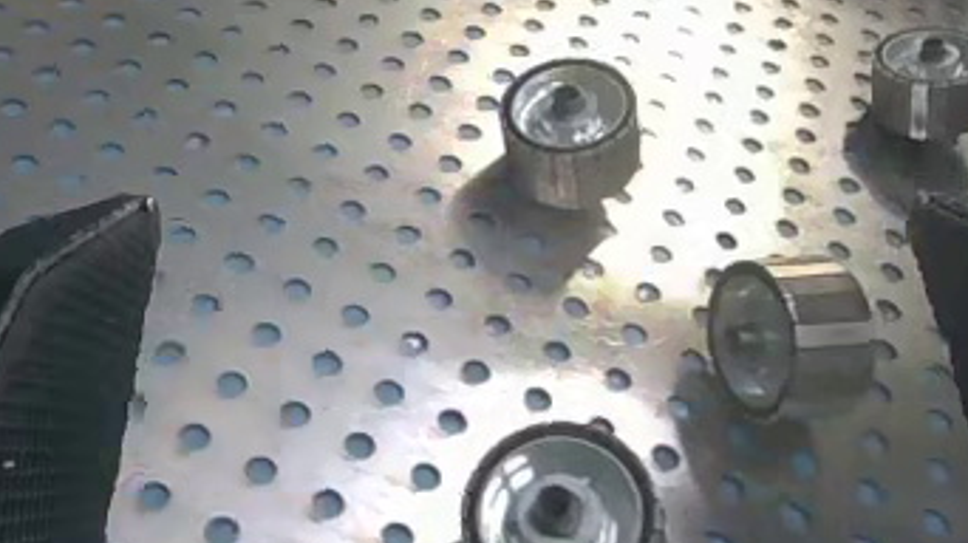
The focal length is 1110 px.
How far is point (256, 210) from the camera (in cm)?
26.7
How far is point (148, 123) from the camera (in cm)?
28.4
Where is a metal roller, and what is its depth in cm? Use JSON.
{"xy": [570, 108], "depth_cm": 27.7}
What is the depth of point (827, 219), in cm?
30.3
